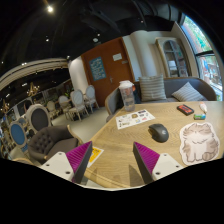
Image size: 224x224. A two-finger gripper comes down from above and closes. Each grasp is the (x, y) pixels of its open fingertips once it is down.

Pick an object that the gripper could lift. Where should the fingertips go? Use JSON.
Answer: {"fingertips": [[153, 138], [168, 130]]}

